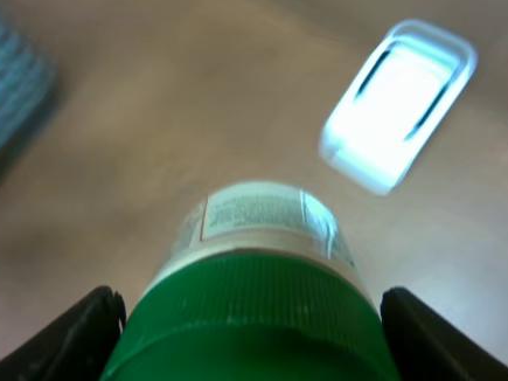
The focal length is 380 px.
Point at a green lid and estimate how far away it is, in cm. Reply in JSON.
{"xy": [255, 316], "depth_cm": 6.9}
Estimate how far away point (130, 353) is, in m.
0.069
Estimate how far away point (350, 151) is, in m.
0.384
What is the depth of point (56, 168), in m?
0.507
